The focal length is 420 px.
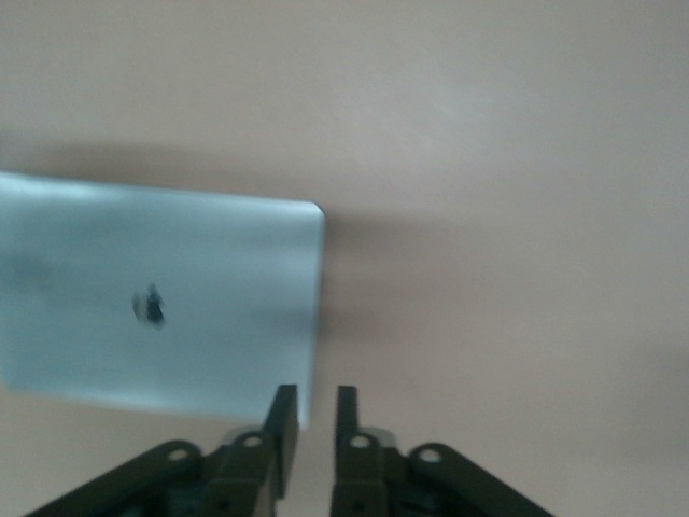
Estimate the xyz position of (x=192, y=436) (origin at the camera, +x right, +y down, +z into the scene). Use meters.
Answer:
(-0.155, 0.177, 0.414)

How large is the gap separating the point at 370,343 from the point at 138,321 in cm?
21.4

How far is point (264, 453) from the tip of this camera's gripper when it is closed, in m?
0.054

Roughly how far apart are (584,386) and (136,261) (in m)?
0.424

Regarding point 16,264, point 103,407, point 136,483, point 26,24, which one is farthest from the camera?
point 103,407

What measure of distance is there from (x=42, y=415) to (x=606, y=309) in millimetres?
553

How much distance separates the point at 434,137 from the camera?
0.344m

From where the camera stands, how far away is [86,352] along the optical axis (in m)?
0.388

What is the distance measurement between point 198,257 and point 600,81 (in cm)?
36.2

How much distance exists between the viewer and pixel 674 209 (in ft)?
1.140

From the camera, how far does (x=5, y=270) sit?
0.376 meters

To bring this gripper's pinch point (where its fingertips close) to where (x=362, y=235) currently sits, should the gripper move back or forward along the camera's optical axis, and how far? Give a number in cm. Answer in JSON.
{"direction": "forward", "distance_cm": 20.0}

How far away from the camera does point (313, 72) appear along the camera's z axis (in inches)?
13.26

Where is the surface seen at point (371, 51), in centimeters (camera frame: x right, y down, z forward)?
(2.0, -16.7, 33.2)

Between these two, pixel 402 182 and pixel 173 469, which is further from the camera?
pixel 402 182

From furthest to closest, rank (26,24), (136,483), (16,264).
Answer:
1. (16,264)
2. (26,24)
3. (136,483)

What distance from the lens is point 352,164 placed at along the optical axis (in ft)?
1.151

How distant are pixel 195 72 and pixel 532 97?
275mm

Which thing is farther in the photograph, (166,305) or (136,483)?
(166,305)

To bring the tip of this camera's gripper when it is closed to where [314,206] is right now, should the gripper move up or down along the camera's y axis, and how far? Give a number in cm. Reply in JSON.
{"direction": "up", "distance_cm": 10.5}

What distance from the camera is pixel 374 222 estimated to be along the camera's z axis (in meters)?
0.361

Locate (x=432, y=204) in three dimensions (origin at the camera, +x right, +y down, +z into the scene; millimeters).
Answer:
(72, -48, 355)

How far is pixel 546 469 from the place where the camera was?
0.406 metres

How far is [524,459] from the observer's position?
0.404m

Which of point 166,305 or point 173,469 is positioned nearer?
point 173,469

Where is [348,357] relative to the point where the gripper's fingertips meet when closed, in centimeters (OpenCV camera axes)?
(1.2, 3.1, 22.5)

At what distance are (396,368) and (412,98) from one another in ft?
0.783
